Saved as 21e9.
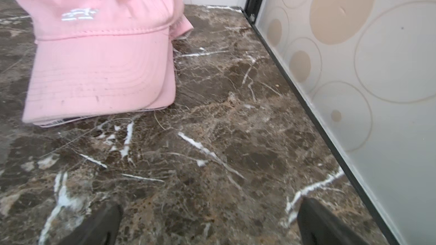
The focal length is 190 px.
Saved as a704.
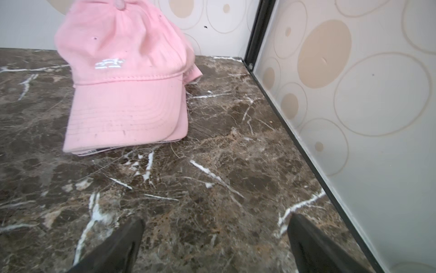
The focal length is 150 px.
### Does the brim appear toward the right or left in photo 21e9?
left

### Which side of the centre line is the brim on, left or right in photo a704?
left

